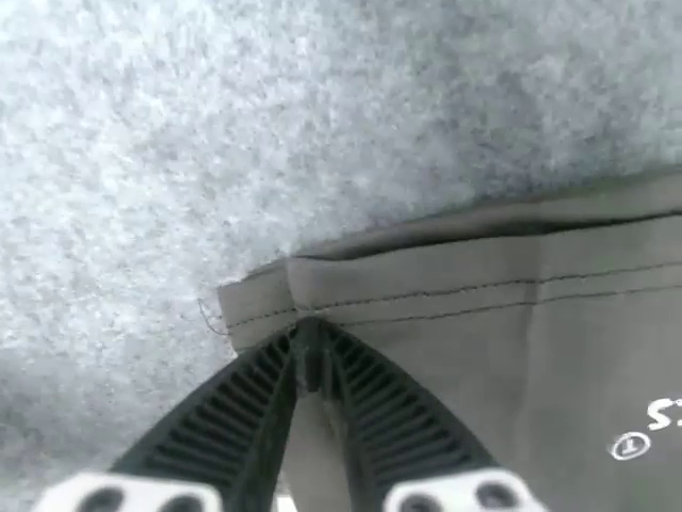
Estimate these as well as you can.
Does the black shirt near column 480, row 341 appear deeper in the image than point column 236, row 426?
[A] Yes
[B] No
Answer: A
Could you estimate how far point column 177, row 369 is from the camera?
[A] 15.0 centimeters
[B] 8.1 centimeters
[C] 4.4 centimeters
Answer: A
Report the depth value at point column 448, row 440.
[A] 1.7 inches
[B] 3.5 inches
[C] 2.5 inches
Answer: B
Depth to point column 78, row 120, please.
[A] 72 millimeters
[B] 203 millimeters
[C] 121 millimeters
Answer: C
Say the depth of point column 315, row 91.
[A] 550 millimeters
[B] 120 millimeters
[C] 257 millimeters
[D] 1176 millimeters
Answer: B
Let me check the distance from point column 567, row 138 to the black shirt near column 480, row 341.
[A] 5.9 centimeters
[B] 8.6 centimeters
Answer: A
